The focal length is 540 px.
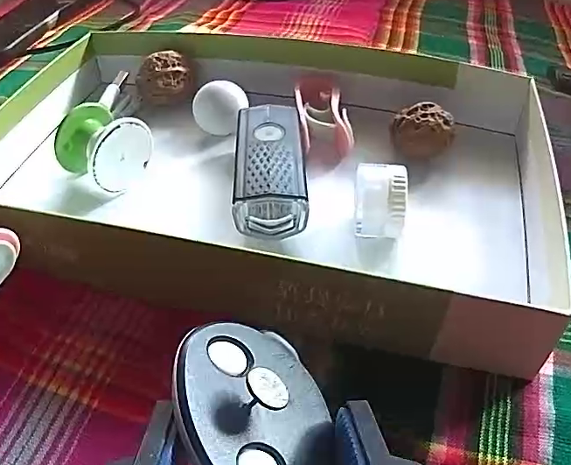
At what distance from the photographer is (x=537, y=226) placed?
19.3 cm

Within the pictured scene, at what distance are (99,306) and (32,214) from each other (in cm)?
4.2

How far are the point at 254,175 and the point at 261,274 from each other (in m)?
0.053

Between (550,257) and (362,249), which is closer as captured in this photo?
(550,257)

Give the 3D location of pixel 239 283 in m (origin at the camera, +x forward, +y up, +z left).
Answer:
(0.163, -0.015, 0.014)

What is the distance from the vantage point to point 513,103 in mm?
246

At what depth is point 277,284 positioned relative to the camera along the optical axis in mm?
159

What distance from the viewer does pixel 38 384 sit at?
0.161m

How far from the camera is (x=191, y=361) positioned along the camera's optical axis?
0.109 meters

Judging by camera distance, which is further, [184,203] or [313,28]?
[313,28]

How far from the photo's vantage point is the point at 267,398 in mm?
113

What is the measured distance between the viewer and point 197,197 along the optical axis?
226mm

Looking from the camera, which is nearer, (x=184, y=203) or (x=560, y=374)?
(x=560, y=374)

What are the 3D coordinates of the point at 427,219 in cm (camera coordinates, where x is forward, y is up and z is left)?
(21.4, 0.6, -5.8)

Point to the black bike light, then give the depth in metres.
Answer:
(268, 172), 0.199 metres

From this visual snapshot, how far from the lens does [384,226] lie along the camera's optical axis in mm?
192

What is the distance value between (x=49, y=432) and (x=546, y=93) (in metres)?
0.324

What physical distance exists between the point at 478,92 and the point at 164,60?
158 millimetres
